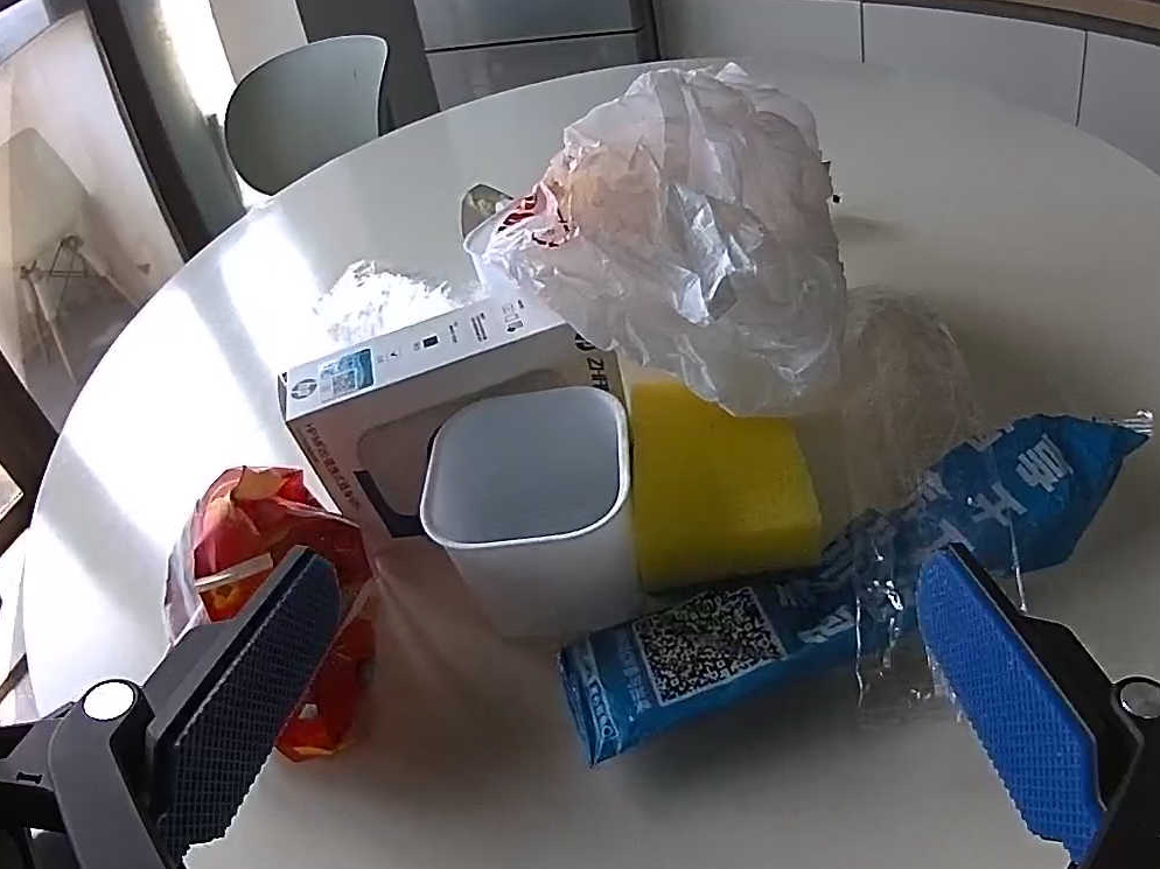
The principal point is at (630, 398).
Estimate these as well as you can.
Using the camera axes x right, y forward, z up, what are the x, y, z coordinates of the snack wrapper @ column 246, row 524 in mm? (-114, 190, -52)
